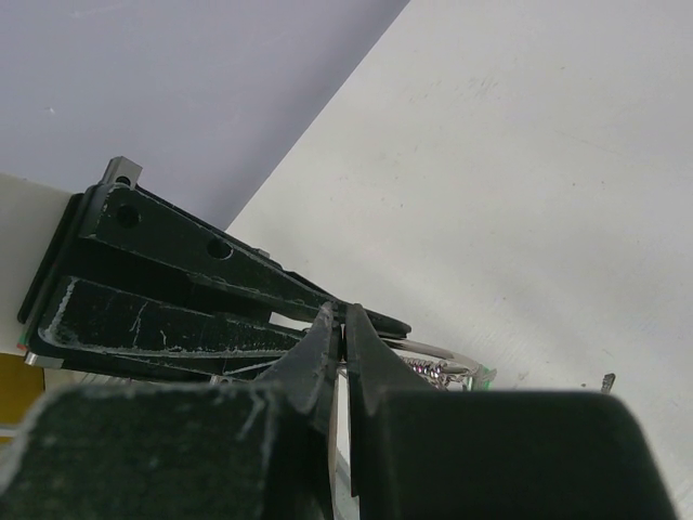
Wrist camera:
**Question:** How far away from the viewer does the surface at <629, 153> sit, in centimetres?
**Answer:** Roughly 43.1 centimetres from the viewpoint.

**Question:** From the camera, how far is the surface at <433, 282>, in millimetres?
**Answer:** I'd say 501 millimetres.

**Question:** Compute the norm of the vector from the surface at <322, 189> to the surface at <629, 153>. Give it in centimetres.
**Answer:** That's roughly 41.3 centimetres.

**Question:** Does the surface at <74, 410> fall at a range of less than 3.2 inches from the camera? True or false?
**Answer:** True.

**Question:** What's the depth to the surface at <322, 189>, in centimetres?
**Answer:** Approximately 67.6 centimetres.

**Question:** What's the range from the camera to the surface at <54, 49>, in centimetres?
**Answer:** Depth: 56.0 centimetres.

